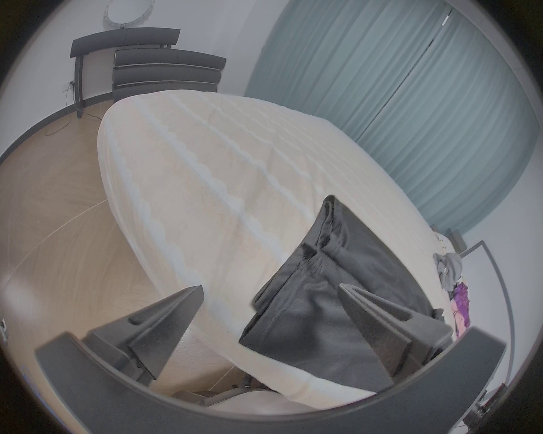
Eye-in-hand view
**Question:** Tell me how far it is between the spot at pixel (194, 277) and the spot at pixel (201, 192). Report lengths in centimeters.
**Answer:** 8.3cm.

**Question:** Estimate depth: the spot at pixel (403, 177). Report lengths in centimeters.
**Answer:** 115.2cm.

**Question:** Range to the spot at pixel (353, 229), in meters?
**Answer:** 0.207m.

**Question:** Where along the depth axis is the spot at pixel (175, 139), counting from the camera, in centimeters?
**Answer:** 16.7cm.

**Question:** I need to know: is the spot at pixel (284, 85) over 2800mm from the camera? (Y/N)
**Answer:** N.

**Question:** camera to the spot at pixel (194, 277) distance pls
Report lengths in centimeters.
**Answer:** 10.5cm.

